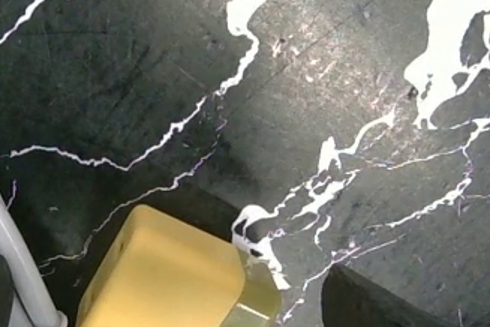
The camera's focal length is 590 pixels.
Estimate the distance between the fingertips and the yellow plug.
roughly 10 mm
